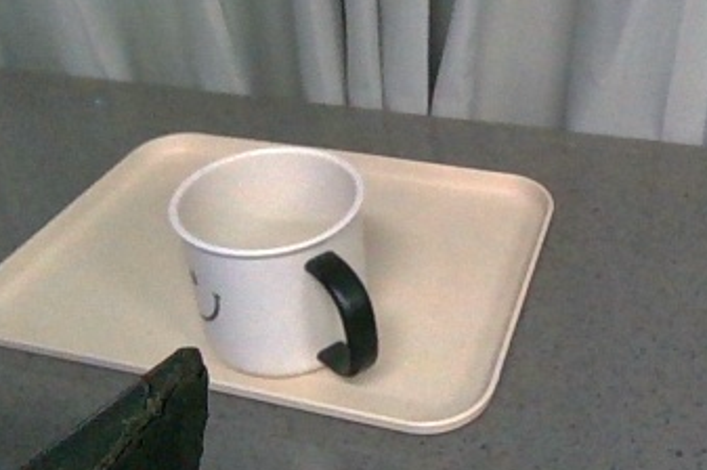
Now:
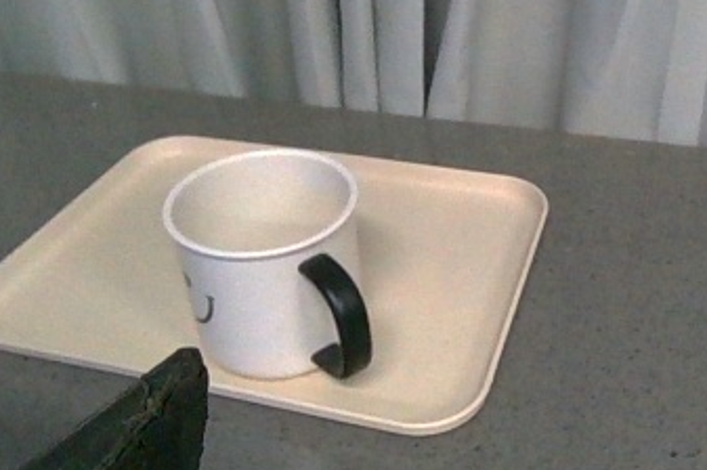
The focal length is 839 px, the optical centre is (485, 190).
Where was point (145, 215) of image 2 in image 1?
[151, 212]
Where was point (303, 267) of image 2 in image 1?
[309, 265]
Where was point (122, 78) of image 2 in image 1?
[126, 75]
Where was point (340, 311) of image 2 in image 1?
[347, 309]
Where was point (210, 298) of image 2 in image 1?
[217, 296]
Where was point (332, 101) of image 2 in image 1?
[336, 99]
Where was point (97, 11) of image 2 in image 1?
[101, 8]
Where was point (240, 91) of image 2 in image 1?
[244, 89]
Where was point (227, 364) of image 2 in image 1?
[233, 361]
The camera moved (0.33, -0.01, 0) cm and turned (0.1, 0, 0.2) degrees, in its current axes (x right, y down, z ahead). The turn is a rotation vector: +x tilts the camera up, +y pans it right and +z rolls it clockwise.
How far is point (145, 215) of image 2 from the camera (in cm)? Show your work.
In image 1: (151, 212)
Lens distortion: small
With the camera's turn undone = (151, 212) rotated by (-0.1, 0, -0.2) degrees = (151, 215)
Parallax in x = 151 - 145 = 6 px, too small to triangulate
Estimated depth ≈ 55.8 cm
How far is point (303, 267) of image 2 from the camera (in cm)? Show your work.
In image 1: (309, 265)
Lens distortion: small
With the camera's turn undone = (309, 265) rotated by (-0.1, 0, -0.2) degrees = (309, 267)
Parallax in x = 309 - 303 = 6 px, too small to triangulate
Estimated depth ≈ 38.3 cm
